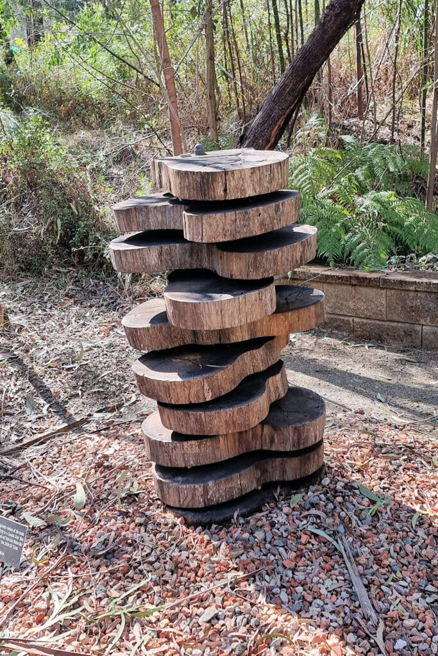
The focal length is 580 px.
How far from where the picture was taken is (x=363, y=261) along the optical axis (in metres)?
5.06

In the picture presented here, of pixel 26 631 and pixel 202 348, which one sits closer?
pixel 26 631

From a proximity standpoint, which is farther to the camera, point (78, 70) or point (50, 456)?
point (78, 70)

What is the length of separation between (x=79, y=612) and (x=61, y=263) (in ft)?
15.6

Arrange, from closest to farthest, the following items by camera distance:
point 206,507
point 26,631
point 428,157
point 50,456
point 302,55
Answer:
point 26,631
point 206,507
point 50,456
point 302,55
point 428,157

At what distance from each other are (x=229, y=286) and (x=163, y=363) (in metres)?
0.47

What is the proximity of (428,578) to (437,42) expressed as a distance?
4527mm

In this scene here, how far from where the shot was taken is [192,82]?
23.7 ft

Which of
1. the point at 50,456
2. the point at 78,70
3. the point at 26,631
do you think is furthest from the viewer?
the point at 78,70

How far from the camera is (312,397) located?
9.78 feet

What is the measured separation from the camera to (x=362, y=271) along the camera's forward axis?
4.94 meters

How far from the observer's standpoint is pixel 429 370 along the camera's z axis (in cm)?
436

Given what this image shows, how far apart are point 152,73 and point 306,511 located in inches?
261

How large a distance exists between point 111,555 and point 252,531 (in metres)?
0.63

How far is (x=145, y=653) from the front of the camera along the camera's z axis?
2074 millimetres

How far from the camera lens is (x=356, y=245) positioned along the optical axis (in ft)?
17.2

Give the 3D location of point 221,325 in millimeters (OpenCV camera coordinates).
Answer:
(10, -12, 2332)

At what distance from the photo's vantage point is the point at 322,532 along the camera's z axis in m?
2.56

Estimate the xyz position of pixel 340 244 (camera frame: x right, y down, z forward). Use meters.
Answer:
(1.10, -0.75, 5.25)

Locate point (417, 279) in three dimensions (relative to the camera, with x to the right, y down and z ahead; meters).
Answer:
(1.58, -0.39, 4.64)

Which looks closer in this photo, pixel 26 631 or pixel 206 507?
pixel 26 631

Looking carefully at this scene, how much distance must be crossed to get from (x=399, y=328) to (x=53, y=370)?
2792mm

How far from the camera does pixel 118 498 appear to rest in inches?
112
